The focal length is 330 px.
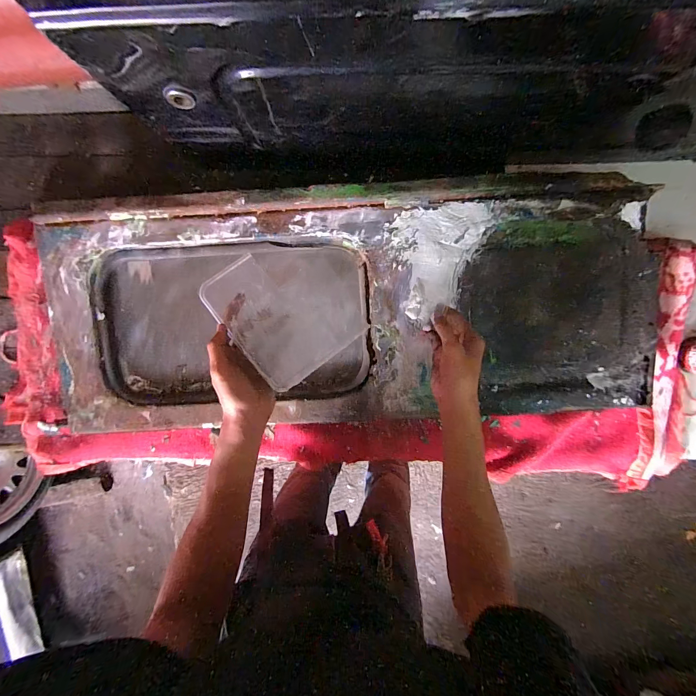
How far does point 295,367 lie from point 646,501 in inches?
68.91

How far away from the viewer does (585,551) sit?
132.1 cm

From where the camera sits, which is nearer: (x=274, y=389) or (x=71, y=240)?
(x=274, y=389)

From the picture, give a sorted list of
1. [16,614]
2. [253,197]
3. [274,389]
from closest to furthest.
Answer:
1. [274,389]
2. [253,197]
3. [16,614]

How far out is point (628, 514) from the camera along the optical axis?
1.241 metres

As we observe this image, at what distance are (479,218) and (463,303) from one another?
5.34 inches

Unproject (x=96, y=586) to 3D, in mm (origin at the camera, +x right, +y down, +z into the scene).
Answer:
(-1103, 1048, 1441)

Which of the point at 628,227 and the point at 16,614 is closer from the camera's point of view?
the point at 628,227

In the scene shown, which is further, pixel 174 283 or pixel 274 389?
pixel 174 283

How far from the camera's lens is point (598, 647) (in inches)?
51.12

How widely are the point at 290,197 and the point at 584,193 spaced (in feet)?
1.503

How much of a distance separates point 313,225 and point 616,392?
568mm

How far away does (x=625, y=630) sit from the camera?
1297 mm

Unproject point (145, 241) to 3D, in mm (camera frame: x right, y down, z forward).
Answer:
(-329, -173, 534)

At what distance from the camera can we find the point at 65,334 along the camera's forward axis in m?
0.546

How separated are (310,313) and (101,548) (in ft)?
5.600

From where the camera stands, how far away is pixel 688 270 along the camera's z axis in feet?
1.756

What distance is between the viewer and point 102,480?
4.622 ft

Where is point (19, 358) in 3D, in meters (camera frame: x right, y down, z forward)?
(-0.612, 0.020, 0.612)

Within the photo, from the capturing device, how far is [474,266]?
53.8cm

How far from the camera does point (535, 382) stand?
1.817 feet

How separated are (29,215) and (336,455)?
0.644 metres

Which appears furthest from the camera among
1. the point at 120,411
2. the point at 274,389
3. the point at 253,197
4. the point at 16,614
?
the point at 16,614
